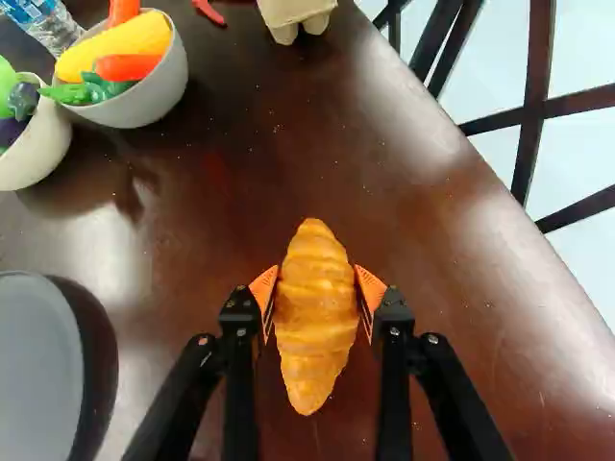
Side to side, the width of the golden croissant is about 0.06 m.
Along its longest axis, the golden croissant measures 0.13 m.
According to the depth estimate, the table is 0.20 m from the camera.
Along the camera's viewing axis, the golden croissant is 0.15 m out.
